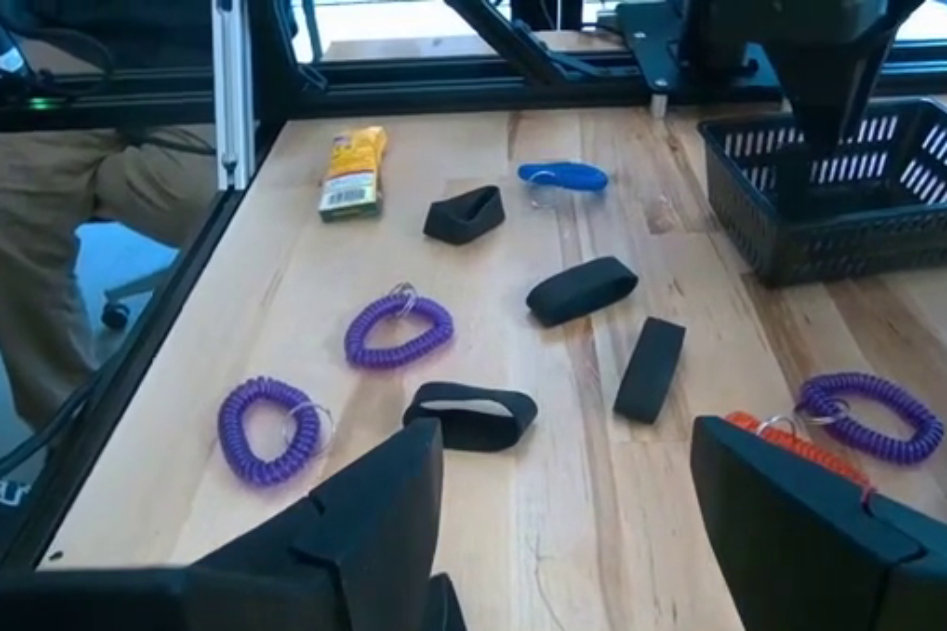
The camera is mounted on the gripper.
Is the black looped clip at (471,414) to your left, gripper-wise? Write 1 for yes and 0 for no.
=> 1
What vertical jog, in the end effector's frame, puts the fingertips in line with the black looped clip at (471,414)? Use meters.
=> down by 0.068 meters
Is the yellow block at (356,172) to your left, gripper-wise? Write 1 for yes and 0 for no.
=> 1
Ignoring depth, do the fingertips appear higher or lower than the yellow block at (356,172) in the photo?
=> lower
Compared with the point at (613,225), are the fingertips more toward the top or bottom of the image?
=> bottom
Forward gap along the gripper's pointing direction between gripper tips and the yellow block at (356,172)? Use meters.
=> 0.325 meters
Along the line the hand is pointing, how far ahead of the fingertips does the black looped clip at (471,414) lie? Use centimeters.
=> 13.6 centimeters
